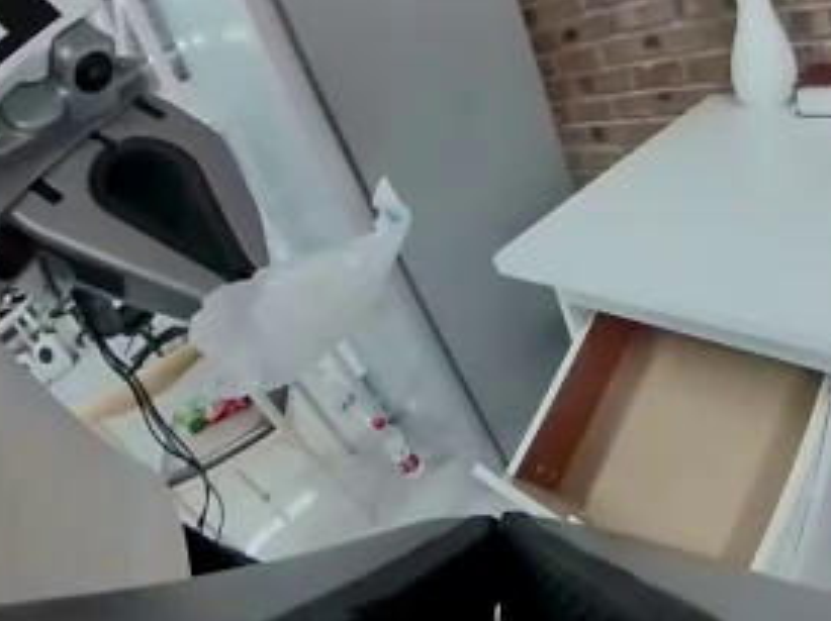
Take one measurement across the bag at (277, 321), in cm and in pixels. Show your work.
Actual size ≈ 9.9 cm
Endpoints: (202, 372), (404, 238)
Apparent size = √((404 - 202)² + (372 - 238)²) = 242 px
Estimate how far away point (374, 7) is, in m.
0.755
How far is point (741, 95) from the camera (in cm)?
72.3
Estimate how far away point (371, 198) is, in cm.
83.2
